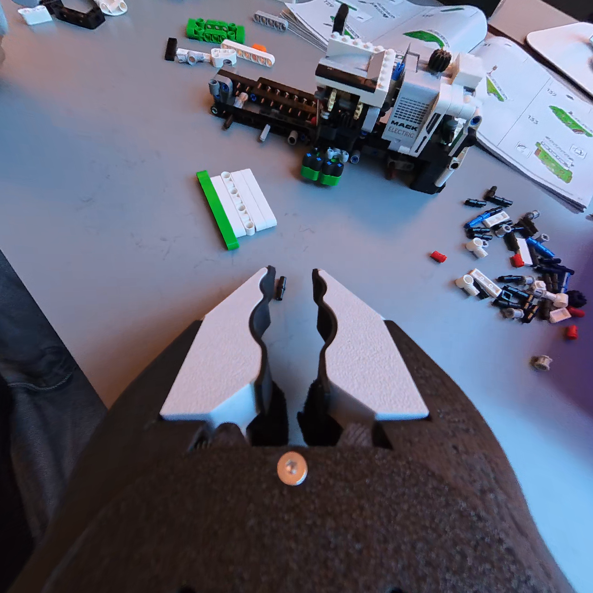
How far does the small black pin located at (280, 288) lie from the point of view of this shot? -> 0.164 m
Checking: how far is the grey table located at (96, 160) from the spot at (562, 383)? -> 0.368 m
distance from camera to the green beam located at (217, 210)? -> 0.176 m
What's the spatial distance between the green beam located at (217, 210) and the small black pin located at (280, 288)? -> 0.073 m
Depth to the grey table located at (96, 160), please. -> 0.189 m
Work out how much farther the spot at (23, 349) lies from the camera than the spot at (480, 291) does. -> 0.061 m
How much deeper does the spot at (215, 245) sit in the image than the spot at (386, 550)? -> 0.135 m
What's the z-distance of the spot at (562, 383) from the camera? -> 0.167 m
